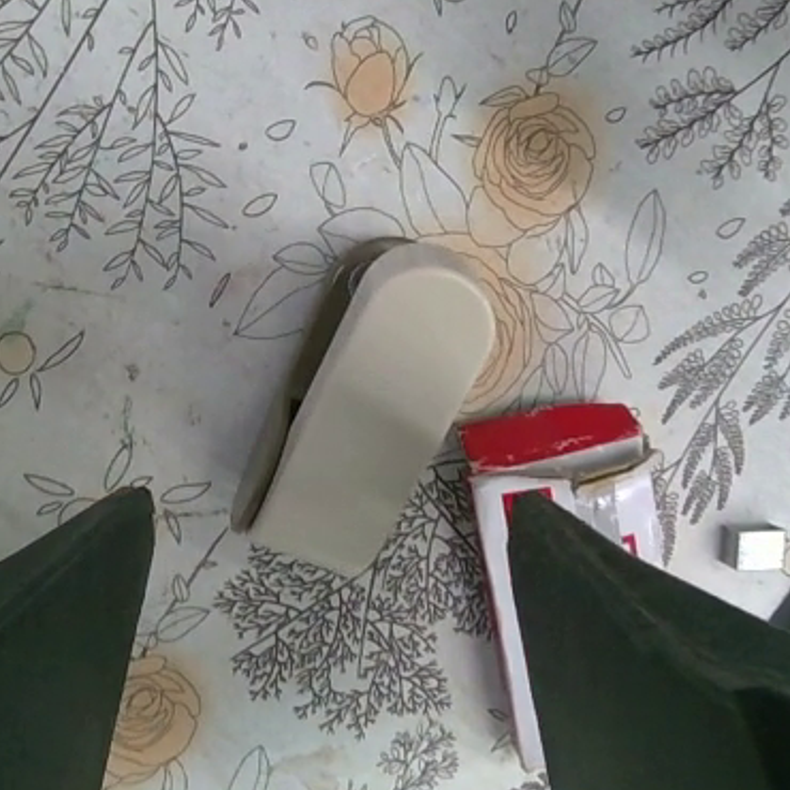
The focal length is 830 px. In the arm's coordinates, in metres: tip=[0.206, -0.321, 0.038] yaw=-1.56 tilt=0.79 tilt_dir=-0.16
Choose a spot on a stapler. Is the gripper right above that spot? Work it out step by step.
Stapler: pixel (400, 338)
Going straight down, the gripper lands at: (325, 505)
Error right in the picture ~ 0.008 m
Error up in the picture ~ 0.030 m
Picture right, in the arm's axes = (cos(yaw), sin(yaw)) = (cos(-1.56), sin(-1.56)) = (0.011, -1.000)
Picture up, in the arm's axes = (-sin(yaw), cos(yaw)) = (1.000, 0.011)
Move = error right * picture right + error up * picture up = 0.008 * (0.011, -1.000) + 0.030 * (1.000, 0.011) = (0.030, -0.008) m
Target = tip + move = (0.206, -0.321) + (0.030, -0.008) = (0.236, -0.329) m
Distance to move = sqrt(0.030**2 + (-0.008)**2) = 0.031 m
Lined up (within 0.02 m)? 0.031 >= 0.02, so no
